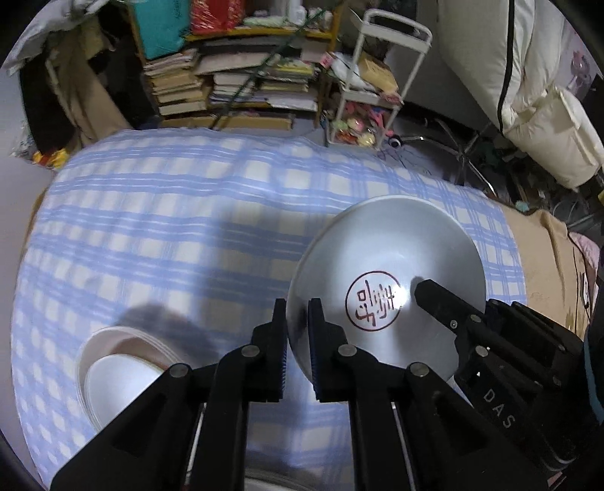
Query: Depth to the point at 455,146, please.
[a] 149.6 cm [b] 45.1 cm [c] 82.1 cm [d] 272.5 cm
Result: [c] 82.1 cm
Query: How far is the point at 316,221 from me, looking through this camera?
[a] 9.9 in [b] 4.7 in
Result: [a] 9.9 in
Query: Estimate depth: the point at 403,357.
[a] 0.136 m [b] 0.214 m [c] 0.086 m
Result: [a] 0.136 m
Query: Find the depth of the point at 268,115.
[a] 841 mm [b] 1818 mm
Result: [a] 841 mm
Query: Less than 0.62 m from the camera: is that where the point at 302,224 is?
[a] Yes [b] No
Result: [a] Yes
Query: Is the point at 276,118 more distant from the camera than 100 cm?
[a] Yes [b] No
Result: [b] No
